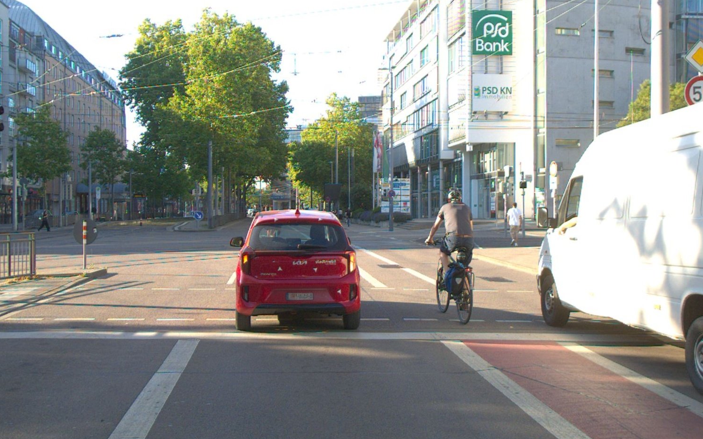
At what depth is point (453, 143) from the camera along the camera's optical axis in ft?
237

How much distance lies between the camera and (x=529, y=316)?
37.2ft

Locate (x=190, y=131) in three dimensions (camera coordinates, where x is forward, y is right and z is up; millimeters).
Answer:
(62018, -13181, 6894)

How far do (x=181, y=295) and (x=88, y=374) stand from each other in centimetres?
647

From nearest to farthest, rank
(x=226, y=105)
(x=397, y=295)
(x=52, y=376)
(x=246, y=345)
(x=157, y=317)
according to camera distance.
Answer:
(x=52, y=376) < (x=246, y=345) < (x=157, y=317) < (x=397, y=295) < (x=226, y=105)

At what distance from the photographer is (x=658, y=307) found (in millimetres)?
7596

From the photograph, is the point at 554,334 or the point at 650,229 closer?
the point at 650,229

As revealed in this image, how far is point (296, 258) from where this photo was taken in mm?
9251

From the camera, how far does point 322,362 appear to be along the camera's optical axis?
9.09 metres

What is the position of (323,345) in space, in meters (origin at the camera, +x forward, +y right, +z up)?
(8.69, -0.32, -1.36)

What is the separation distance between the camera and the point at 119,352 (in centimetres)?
818

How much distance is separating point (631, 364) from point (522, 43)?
61901mm

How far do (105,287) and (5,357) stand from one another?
7105 mm

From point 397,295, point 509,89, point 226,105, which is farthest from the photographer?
point 509,89

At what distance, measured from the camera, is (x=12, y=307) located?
11.6 meters

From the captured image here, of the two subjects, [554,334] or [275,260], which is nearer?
[275,260]

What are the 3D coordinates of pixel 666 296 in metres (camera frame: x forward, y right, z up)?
(7.42, 3.06, -0.71)

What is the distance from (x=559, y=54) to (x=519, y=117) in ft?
22.5

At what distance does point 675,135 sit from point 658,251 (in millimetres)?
1108

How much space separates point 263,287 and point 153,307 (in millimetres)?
3475

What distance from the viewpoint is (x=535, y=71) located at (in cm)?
6346

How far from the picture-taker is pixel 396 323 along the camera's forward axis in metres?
10.4

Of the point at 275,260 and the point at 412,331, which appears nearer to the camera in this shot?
the point at 275,260
